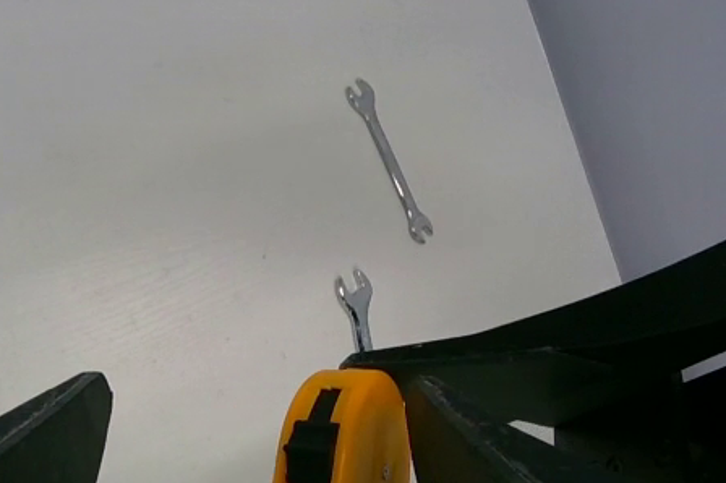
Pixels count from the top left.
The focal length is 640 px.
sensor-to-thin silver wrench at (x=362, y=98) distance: 48.9 cm
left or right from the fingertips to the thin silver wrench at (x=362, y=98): right
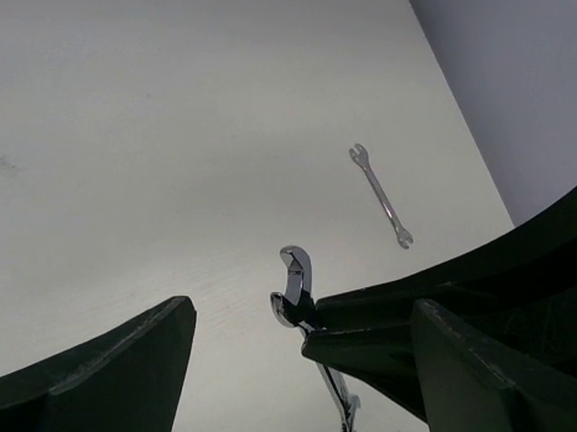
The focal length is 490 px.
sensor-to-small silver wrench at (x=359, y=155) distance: 56.9 cm
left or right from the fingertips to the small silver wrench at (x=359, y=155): right
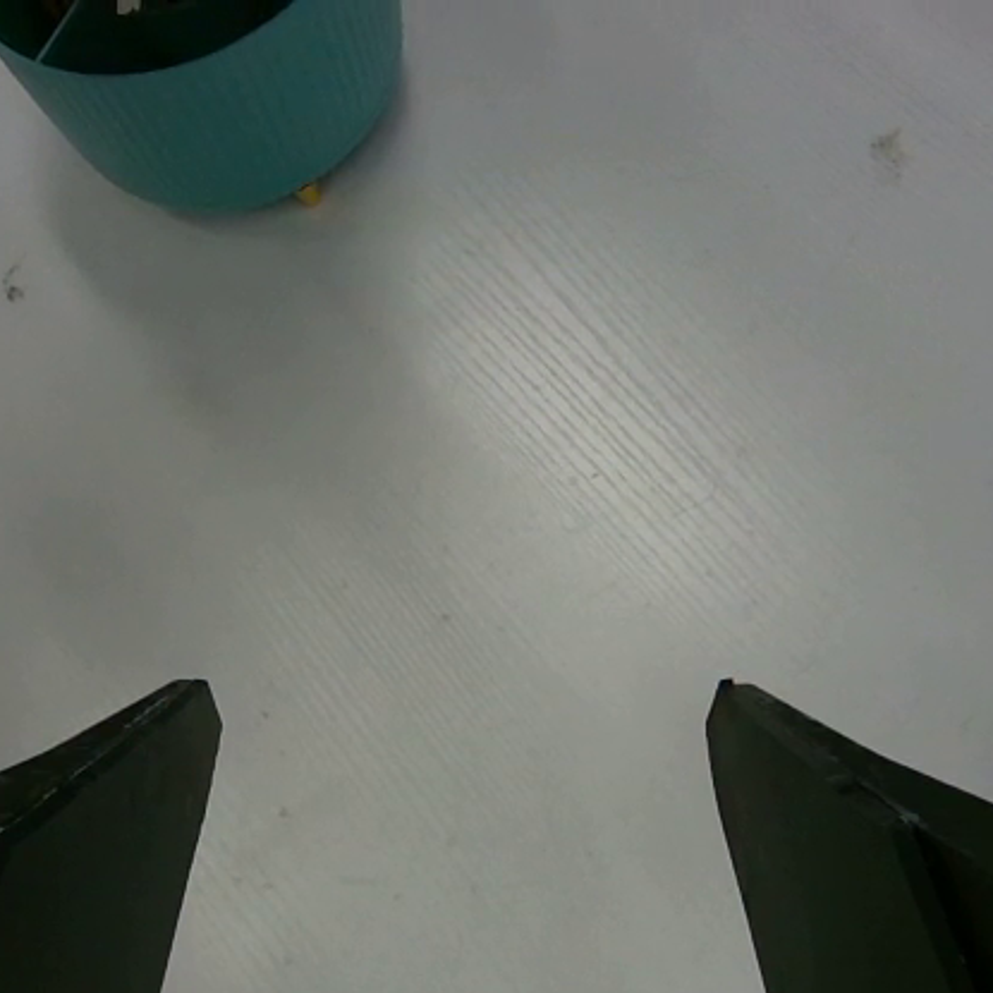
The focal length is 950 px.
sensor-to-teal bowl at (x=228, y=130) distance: 33.0 cm
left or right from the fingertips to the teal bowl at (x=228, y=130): left
